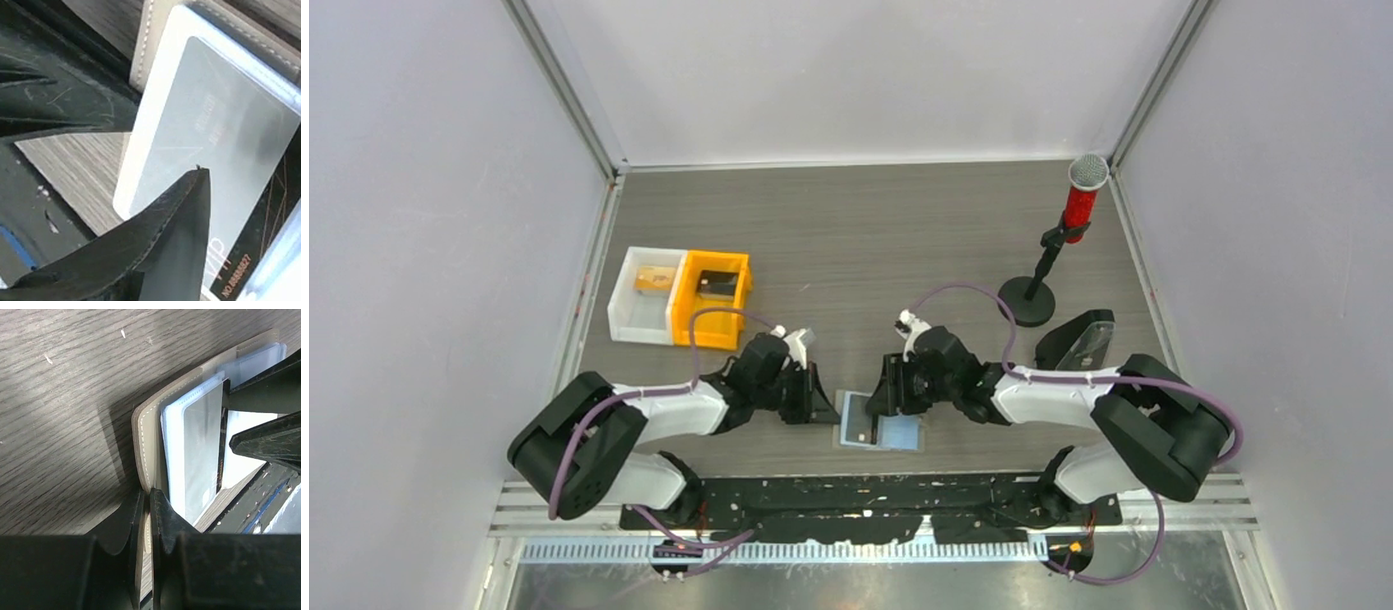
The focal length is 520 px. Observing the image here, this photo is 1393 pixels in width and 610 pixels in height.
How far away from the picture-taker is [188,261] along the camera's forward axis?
118 mm

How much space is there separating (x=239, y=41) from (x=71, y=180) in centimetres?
15.2

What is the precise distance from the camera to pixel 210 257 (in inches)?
7.10

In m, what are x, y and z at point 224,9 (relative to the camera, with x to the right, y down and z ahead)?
(0.021, -0.041, 0.149)

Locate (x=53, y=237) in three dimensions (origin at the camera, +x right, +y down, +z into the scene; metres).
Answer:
(-0.051, 0.048, 0.307)

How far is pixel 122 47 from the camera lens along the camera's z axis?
0.696ft

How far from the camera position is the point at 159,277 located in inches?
3.49

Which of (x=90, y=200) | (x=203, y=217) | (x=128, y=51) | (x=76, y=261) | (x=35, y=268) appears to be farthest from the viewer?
(x=35, y=268)

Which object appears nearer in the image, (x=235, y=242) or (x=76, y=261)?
(x=76, y=261)

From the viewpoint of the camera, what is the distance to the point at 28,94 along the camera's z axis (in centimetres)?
18.8

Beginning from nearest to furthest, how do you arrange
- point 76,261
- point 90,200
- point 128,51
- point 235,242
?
point 76,261, point 235,242, point 128,51, point 90,200

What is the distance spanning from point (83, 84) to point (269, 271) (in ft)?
0.28

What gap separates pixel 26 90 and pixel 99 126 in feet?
0.09

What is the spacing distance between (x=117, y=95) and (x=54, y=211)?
0.13 metres

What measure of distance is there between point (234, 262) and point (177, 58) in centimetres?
7.0

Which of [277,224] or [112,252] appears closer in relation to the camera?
[112,252]

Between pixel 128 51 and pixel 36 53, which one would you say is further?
pixel 128 51

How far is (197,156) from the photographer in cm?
16.7

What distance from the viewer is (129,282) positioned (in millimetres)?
78

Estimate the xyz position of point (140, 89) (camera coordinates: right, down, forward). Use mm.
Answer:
(-3, -21, 188)

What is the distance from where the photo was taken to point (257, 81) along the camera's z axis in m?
0.14

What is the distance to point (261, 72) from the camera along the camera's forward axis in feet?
0.47
